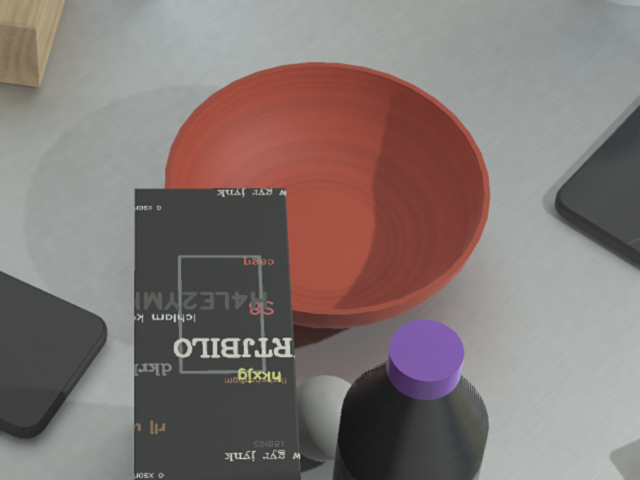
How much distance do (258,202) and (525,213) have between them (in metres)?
0.265

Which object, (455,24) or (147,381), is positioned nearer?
(147,381)

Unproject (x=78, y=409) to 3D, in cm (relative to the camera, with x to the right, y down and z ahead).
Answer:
(-11.4, 8.0, 104.2)

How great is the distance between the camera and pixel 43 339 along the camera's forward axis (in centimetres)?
105.6

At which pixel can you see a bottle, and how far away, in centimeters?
[413,413], 88.2 centimeters

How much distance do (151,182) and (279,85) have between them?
0.083 metres

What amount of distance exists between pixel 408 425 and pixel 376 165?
0.896ft

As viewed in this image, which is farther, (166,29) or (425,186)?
(166,29)

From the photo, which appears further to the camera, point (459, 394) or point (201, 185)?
point (201, 185)

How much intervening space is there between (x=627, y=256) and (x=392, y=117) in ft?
0.456

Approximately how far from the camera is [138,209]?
89.7 cm

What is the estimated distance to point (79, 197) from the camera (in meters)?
1.121

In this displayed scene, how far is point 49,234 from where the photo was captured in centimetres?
110.6

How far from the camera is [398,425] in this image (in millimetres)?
885

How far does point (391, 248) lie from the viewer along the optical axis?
1108 mm

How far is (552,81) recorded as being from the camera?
119.1cm

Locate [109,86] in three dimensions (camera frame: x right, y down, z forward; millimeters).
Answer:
(-112, -82, 1169)

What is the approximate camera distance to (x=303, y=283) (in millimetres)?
1091
